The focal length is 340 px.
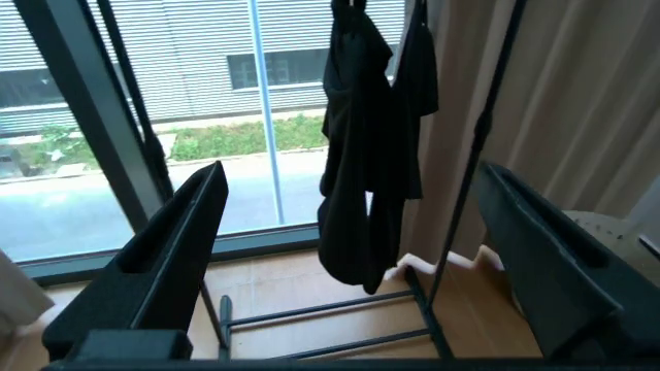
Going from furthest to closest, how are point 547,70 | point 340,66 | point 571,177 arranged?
point 571,177 → point 547,70 → point 340,66

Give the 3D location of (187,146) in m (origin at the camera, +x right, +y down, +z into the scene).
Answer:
(-0.525, -0.143, 1.263)

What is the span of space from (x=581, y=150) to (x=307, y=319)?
1141 mm

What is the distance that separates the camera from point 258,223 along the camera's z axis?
1565 mm

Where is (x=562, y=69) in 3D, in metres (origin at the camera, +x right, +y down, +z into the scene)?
(0.685, -0.336, 0.973)

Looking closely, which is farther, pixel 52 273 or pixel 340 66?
pixel 52 273

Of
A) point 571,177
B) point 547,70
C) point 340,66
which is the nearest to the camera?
point 340,66

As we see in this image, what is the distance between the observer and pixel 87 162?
115.2 centimetres

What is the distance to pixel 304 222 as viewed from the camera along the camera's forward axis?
5.251ft

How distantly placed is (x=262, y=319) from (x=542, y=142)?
3.901 ft

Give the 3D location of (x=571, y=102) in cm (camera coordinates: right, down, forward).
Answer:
(74.8, -25.2, 102.3)

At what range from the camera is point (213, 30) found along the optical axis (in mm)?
1015

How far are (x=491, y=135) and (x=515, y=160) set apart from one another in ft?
0.455

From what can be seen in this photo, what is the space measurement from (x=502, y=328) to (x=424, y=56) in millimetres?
1114

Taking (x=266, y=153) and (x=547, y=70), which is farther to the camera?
(x=266, y=153)

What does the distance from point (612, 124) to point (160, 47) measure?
4.723 feet

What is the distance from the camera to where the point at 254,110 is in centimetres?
121.8

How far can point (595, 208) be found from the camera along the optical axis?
1446 mm

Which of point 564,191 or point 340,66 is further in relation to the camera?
point 564,191

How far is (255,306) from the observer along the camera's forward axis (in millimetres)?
1352

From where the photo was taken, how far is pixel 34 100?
0.994 metres

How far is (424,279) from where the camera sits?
142.8 cm

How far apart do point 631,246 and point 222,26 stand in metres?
1.569
